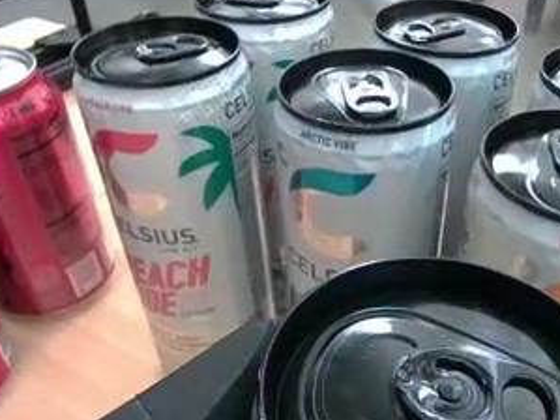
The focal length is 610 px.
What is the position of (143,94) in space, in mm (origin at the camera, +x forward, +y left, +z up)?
(198, 40, 35)

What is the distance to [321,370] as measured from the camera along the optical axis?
0.293 ft

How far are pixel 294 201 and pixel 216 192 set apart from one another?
1.56 inches

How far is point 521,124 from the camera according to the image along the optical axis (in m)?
0.165

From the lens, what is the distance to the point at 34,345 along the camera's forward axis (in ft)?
1.056

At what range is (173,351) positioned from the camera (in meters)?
0.271

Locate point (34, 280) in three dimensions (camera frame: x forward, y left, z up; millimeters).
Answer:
(319, 117, -35)

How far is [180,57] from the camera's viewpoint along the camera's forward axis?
213mm

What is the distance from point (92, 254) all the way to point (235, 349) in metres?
0.257

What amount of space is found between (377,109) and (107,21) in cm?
310.8

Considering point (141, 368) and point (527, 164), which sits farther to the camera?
point (141, 368)

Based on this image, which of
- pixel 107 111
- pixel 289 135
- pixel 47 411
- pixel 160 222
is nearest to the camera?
pixel 289 135

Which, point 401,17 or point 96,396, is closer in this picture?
point 401,17

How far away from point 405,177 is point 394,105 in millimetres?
22

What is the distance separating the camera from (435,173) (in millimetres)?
178

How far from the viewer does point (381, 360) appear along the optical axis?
90 mm

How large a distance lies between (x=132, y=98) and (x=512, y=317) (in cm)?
14.1

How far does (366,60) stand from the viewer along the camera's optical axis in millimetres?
206

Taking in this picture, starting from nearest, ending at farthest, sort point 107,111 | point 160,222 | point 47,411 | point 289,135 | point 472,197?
point 472,197, point 289,135, point 107,111, point 160,222, point 47,411

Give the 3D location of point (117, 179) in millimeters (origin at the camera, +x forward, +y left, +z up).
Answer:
(218, 53, 10)

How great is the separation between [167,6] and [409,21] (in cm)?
315.5

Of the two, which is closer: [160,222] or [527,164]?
[527,164]

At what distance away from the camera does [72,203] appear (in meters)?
0.313
